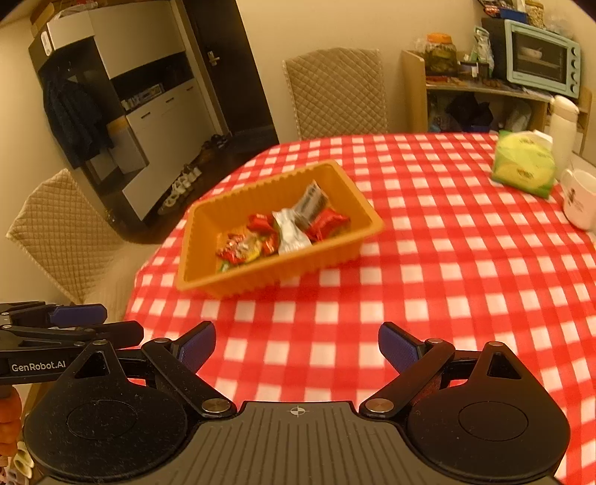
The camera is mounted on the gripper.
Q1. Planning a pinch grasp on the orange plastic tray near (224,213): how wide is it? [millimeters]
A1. About 274 millimeters across.

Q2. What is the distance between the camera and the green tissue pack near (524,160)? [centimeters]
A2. Roughly 36 centimeters from the viewpoint.

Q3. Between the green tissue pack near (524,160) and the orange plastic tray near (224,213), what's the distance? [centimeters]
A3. They're about 57 centimeters apart.

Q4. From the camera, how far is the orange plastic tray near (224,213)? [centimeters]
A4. Roughly 49 centimeters.

